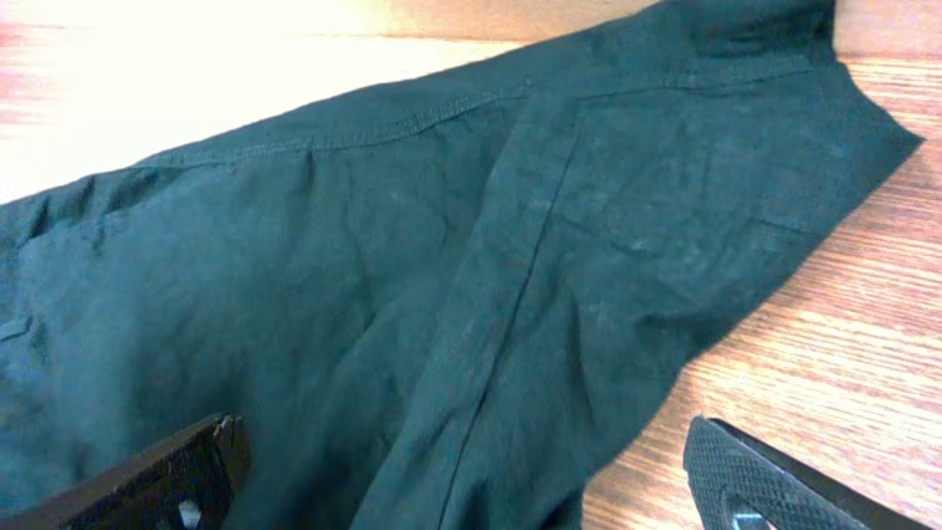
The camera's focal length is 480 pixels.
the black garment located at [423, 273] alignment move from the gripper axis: Left 0.9 inches, then down 1.1 inches
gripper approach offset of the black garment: 5.3 inches
